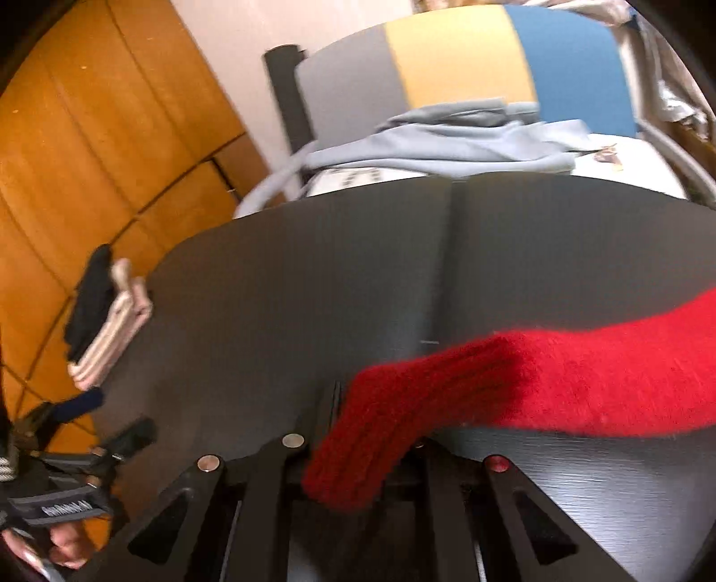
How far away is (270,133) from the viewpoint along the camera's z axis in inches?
44.06

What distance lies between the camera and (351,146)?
0.697m

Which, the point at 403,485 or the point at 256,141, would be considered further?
the point at 256,141

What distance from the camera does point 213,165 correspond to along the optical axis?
939 mm

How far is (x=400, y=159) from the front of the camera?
1.910 ft

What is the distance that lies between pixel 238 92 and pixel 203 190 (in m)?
0.577

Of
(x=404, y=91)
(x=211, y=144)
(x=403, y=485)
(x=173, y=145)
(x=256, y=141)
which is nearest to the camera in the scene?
(x=403, y=485)

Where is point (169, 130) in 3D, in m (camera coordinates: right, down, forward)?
(-0.728, -0.708, 0.734)

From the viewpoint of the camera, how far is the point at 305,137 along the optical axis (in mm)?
908

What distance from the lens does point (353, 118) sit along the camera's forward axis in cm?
73.2

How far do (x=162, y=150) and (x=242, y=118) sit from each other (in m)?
0.467

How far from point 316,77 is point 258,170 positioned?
58.1cm

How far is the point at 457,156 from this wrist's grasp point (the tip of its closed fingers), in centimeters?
57.4

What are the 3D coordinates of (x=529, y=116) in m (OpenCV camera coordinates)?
(0.417, -0.458, 0.429)

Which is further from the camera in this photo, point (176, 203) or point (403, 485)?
point (176, 203)

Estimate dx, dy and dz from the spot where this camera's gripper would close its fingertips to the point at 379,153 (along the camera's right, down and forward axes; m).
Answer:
(0.065, -0.431, 0.489)

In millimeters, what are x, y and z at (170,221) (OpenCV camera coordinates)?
(-686, -328, 828)

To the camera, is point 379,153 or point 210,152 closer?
point 379,153

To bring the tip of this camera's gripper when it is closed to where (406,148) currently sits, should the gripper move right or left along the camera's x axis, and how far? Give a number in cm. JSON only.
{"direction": "right", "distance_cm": 12.6}

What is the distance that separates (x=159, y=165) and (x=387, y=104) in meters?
0.842

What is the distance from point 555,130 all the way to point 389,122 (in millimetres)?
483

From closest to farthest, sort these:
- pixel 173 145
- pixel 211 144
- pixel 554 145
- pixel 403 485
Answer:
pixel 403 485, pixel 554 145, pixel 173 145, pixel 211 144

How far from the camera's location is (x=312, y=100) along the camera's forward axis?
0.737 m

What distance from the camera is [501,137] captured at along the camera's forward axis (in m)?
0.483

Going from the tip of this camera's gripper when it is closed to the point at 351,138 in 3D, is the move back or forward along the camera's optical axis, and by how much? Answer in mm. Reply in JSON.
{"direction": "forward", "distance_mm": 657}

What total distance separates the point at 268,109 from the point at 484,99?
0.978 m

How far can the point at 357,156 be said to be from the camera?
0.664m
